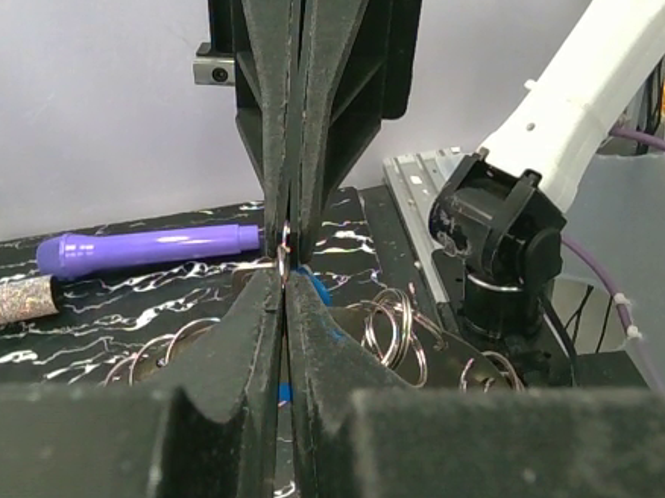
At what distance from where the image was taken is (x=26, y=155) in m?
0.665

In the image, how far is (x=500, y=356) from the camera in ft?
1.593

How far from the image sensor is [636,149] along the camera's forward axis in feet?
2.347

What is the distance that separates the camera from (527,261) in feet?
1.383

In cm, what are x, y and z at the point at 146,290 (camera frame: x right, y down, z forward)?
(-19.0, 4.2, 60.0)

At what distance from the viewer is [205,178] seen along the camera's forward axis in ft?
2.330

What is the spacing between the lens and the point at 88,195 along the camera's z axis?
708 millimetres

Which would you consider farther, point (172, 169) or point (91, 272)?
point (172, 169)

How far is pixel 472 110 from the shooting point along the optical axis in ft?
2.361

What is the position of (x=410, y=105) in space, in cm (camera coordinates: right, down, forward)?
(9.3, -17.1, 70.7)

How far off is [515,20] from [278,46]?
58.2cm

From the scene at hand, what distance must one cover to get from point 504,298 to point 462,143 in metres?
0.328

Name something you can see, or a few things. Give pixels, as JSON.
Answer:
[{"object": "small metal ring", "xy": [284, 246]}]

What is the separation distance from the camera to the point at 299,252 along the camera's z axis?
0.504ft

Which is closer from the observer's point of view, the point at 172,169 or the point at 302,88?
the point at 302,88

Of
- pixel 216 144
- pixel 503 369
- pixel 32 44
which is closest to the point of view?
pixel 503 369

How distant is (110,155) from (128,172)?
30 mm

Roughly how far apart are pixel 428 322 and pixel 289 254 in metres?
0.385
